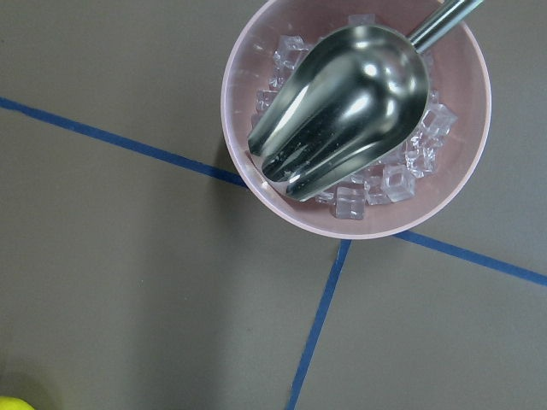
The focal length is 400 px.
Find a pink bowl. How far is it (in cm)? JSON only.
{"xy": [462, 83], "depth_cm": 31.8}
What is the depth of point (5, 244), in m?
0.391
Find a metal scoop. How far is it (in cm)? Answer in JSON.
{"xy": [354, 98], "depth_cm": 29.6}
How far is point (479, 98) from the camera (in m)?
0.300
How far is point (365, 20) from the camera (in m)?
0.337
